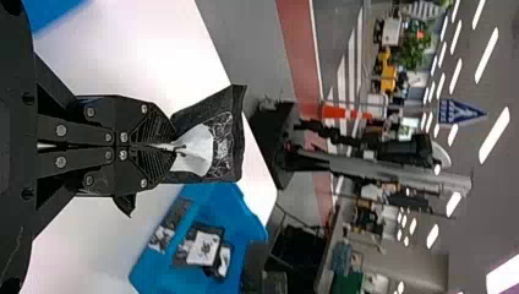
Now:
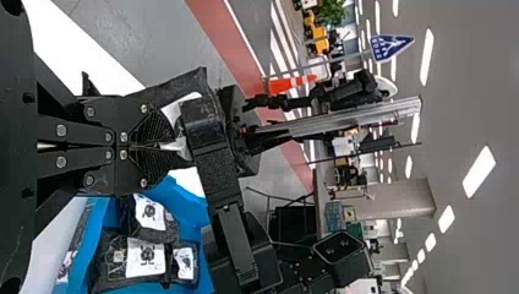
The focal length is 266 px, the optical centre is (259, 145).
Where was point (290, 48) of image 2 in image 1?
[355, 77]
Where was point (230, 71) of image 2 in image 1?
[293, 85]
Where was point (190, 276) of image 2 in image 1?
[223, 272]
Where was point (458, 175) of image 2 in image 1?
[485, 266]
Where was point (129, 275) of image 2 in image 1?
[189, 261]
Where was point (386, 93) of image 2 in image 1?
[437, 162]
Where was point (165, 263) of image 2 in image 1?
[214, 258]
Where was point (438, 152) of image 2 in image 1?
[470, 235]
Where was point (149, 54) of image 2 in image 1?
[232, 52]
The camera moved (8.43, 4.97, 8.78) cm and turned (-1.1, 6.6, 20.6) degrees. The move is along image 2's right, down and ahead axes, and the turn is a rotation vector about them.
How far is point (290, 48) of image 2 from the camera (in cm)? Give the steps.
Same point in image 1: (355, 77)
Lens distortion: small
With the camera's turn undone = (355, 77) rotated by (1.1, -6.6, -20.6) degrees = (293, 50)
Shift in x = 293 - 290 = 3 px, too small to triangulate
Depth by eye ≈ 642.8 cm
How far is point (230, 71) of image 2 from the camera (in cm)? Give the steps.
Same point in image 1: (293, 85)
Lens distortion: small
With the camera's turn undone = (293, 85) rotated by (1.1, -6.6, -20.6) degrees = (239, 77)
Shift in x = 239 - 230 = 9 px, too small to triangulate
Depth by eye ≈ 281.3 cm
